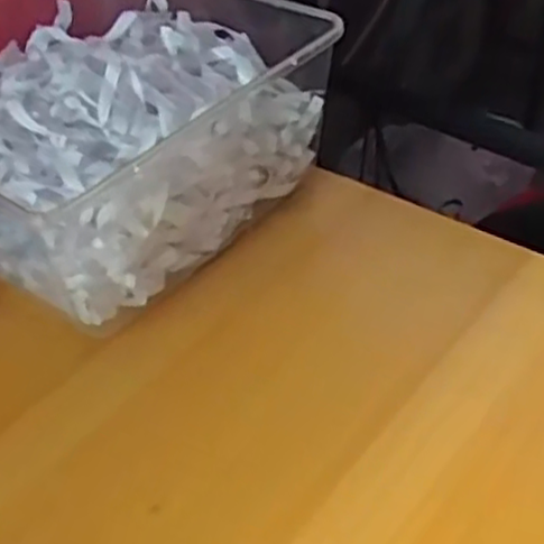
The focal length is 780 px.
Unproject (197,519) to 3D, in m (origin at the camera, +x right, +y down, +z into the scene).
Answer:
(-0.044, 0.147, 0.457)

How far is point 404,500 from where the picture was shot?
46.2cm

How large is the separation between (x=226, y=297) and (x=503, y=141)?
423 mm

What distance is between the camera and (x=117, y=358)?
538mm

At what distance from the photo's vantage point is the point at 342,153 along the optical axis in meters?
1.31

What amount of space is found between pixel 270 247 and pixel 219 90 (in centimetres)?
12.7

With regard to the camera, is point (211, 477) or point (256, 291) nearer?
point (211, 477)

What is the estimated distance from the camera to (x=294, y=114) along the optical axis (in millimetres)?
634

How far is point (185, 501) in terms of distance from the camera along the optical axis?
1.526 ft

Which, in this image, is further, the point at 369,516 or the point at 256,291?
the point at 256,291

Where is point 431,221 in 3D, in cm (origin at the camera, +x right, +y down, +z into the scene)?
(12.9, -4.0, 63.5)

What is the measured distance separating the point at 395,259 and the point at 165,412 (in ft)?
0.73

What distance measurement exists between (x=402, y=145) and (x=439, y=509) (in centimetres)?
90.8

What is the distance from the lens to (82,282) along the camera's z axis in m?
0.54

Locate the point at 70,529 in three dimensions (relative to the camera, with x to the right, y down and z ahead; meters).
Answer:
(-0.123, 0.157, 0.470)

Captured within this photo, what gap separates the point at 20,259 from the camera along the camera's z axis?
21.43 inches

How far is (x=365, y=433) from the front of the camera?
19.99 inches

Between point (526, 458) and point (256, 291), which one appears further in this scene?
point (256, 291)

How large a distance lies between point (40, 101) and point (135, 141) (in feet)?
0.28

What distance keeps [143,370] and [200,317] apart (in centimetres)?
6.4

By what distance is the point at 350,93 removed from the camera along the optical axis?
1.01 m
